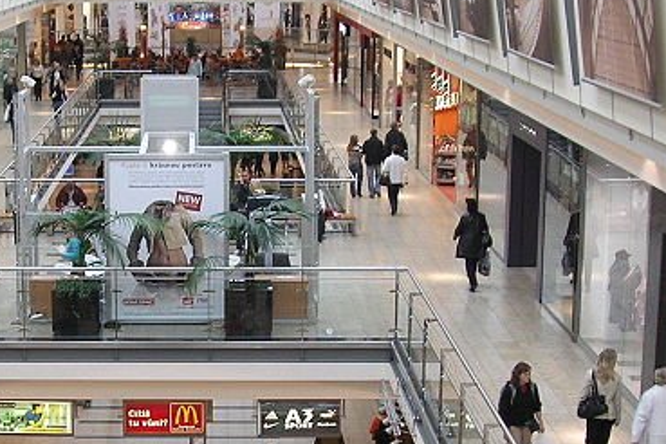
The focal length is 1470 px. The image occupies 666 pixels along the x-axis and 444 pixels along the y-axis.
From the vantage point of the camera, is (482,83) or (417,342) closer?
(417,342)

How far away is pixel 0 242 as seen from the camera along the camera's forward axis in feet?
72.6

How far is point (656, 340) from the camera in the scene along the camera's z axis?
14589mm

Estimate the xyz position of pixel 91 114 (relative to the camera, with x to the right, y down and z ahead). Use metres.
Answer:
(-5.73, -2.55, 34.55)

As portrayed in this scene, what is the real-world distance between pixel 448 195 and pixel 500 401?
49.6 ft

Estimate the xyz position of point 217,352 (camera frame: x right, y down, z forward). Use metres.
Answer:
(-1.31, 1.49, 16.70)

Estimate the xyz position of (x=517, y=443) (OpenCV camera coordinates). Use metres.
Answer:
(1.39, 1.68, 11.32)

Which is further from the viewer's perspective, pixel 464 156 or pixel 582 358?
pixel 464 156

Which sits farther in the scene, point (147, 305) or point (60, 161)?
point (60, 161)

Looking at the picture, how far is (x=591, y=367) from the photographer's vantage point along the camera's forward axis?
16.3 m

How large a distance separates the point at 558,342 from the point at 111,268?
5215 mm

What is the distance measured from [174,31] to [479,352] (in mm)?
53290

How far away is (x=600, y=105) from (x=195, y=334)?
591 cm

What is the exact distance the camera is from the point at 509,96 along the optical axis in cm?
1762

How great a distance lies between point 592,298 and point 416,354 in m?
2.69

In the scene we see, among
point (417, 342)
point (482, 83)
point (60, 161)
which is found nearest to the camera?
point (417, 342)

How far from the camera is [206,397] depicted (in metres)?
17.1

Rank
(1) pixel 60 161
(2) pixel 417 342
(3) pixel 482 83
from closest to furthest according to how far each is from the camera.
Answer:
1. (2) pixel 417 342
2. (3) pixel 482 83
3. (1) pixel 60 161

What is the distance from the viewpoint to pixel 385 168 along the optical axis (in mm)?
25496

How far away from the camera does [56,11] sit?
208 ft

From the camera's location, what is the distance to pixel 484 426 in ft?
37.8

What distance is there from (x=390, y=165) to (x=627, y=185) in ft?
31.1

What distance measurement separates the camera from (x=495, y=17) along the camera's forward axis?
1662 cm
